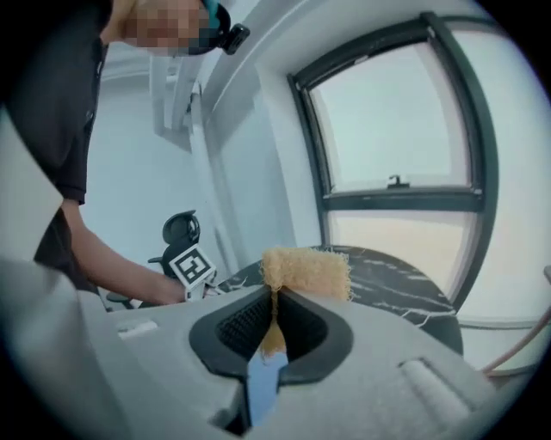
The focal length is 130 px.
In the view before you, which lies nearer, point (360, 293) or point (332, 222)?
point (360, 293)

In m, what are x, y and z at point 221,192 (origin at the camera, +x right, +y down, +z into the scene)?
(-0.543, -0.268, 1.205)

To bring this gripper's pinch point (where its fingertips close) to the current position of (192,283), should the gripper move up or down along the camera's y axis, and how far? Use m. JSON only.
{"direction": "down", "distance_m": 0.059}

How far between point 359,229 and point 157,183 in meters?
1.68

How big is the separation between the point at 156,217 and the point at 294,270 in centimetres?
138.6

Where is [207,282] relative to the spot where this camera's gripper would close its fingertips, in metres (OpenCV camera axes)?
(-0.125, 0.066, 0.110)

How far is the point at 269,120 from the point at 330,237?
796 mm

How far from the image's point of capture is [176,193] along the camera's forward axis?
3.408 ft

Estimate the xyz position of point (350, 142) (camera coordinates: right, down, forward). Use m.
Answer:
(0.431, -0.457, 0.632)

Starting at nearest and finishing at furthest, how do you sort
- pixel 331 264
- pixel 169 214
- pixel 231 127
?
pixel 331 264 < pixel 231 127 < pixel 169 214

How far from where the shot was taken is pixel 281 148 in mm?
595

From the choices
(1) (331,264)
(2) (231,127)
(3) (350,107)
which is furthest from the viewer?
(2) (231,127)

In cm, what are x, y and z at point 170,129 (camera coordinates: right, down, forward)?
(-106.9, -91.1, 91.7)

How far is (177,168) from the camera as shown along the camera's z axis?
1.03 m

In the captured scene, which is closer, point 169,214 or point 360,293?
point 360,293

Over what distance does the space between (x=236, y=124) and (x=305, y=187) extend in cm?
67.1

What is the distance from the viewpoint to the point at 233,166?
3.158ft

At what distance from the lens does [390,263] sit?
1.235 feet

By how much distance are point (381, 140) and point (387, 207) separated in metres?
0.36

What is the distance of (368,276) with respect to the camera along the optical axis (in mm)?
364

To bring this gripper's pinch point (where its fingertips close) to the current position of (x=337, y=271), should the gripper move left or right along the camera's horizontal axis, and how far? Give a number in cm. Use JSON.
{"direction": "right", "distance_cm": 5.8}

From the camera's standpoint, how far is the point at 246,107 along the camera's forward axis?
64.7 centimetres

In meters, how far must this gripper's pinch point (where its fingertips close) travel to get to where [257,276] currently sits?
0.47

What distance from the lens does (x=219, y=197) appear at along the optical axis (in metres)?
1.19

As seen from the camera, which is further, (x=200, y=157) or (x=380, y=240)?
(x=200, y=157)

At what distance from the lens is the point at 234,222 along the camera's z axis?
1246 mm

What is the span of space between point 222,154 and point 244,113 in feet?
1.57
